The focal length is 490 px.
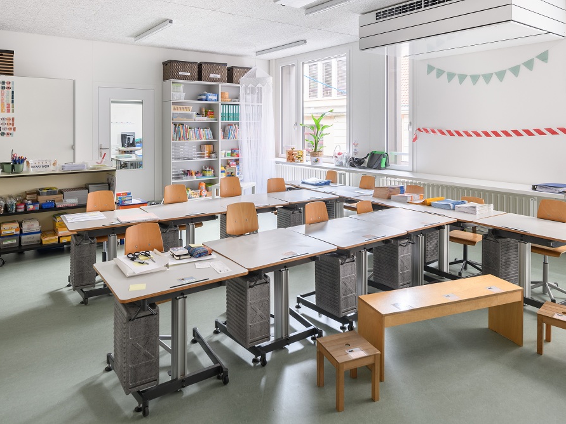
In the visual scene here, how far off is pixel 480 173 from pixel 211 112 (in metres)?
5.24

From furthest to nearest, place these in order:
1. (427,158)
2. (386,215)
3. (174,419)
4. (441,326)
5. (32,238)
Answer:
(427,158)
(32,238)
(386,215)
(441,326)
(174,419)

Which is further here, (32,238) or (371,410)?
(32,238)

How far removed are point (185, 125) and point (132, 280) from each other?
265 inches

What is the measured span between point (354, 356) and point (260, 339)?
87 centimetres

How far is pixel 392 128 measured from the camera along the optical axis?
28.0ft

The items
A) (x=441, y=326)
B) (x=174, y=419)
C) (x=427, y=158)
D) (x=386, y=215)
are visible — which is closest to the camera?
(x=174, y=419)

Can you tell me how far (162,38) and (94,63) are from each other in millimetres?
1354

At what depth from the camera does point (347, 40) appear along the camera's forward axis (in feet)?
28.5

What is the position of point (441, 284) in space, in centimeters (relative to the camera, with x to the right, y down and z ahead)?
(126, 57, 389)

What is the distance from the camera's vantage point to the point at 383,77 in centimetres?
840

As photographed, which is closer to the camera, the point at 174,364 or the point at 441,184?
the point at 174,364

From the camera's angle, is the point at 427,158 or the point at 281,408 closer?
the point at 281,408

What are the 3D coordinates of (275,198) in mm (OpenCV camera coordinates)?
(-100, -180, 6495)

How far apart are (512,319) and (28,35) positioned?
8159 millimetres

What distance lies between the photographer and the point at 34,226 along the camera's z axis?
250 inches

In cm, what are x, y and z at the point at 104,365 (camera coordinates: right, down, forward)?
(-129, 111, 358)

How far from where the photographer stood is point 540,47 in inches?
246

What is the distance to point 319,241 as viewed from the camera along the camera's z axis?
4190 mm

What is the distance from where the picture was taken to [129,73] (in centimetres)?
914

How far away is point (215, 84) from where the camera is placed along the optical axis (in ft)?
31.9

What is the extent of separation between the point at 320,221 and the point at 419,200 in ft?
5.42

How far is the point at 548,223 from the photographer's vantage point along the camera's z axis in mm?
4740
